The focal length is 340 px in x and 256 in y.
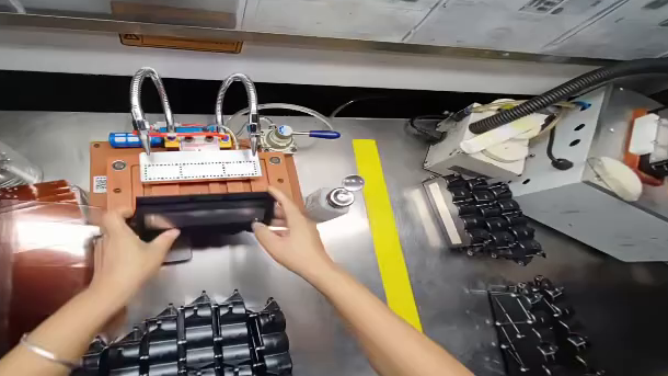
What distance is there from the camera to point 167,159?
1.470 feet

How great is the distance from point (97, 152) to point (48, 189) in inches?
4.06

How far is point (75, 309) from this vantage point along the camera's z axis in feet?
0.907

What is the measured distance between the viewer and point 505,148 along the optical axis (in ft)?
2.226

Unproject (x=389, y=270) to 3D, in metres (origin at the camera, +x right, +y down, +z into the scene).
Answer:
(0.088, 0.188, 0.622)

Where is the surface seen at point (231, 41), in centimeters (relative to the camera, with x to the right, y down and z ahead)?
(-12.8, -24.3, 41.2)

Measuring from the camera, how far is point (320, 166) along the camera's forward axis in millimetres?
707

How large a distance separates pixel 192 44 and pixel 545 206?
70.0 cm

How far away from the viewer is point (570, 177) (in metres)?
0.652

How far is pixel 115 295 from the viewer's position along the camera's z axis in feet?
0.960

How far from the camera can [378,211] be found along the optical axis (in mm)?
654

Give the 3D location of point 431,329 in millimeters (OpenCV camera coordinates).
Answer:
(154, 311, 620)

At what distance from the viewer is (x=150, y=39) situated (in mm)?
382

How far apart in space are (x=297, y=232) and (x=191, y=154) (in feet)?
0.723

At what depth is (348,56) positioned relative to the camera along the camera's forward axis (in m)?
0.528
